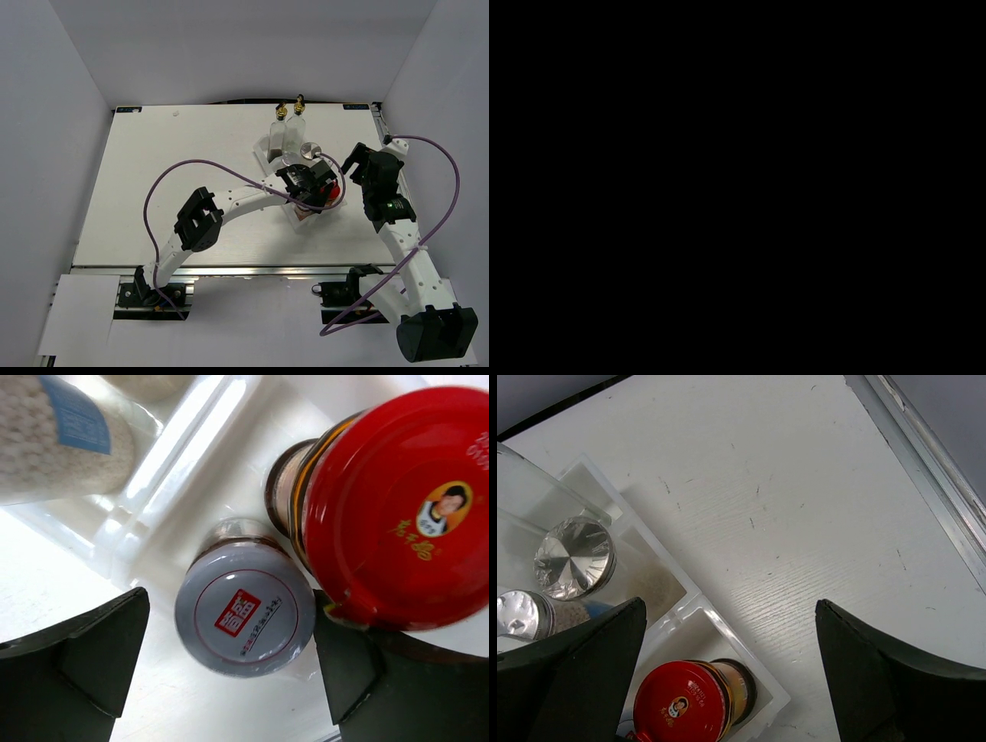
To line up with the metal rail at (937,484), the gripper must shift right.
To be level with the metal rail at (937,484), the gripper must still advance 0.23 m.
